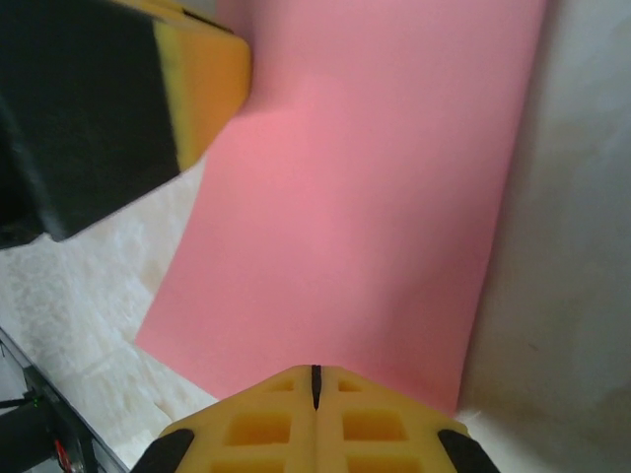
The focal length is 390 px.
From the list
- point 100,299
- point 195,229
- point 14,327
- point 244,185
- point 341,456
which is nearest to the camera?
point 341,456

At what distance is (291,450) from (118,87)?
0.256 feet

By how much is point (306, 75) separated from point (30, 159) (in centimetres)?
6.8

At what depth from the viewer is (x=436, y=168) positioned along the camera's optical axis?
8.6 cm

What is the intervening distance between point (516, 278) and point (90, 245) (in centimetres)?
24.9

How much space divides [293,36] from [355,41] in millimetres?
21

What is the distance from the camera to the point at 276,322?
5.30 inches

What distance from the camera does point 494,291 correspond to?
3.26 inches

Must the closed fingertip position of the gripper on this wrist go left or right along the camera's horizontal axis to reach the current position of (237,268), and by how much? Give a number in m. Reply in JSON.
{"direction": "left", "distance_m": 0.030}

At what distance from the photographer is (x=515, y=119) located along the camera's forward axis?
7.4 cm

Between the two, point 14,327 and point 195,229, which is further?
point 14,327

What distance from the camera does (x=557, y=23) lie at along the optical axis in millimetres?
66

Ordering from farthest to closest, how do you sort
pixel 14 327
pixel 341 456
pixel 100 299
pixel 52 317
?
pixel 14 327 → pixel 52 317 → pixel 100 299 → pixel 341 456

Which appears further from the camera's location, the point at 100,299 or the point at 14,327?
the point at 14,327

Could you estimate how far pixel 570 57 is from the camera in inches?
2.60

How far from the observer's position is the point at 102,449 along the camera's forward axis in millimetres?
335

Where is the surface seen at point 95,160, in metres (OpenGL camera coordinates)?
(-0.050, 0.018, -0.087)

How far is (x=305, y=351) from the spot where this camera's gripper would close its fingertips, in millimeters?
35

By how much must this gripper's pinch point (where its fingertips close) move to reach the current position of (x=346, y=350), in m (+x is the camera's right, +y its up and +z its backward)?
(0.009, 0.003, -0.022)

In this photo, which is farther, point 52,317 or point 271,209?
point 52,317

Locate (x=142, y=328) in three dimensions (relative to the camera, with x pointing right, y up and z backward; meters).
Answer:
(-0.097, -0.049, -0.215)

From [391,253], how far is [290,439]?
52mm

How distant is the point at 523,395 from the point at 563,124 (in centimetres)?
5.6

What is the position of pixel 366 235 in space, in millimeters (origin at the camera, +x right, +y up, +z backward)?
(13, 2, -102)

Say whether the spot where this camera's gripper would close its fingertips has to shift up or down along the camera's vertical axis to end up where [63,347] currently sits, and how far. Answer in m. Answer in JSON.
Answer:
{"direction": "down", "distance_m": 0.062}

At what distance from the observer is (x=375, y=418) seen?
7.1 cm

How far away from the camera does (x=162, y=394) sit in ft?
0.710
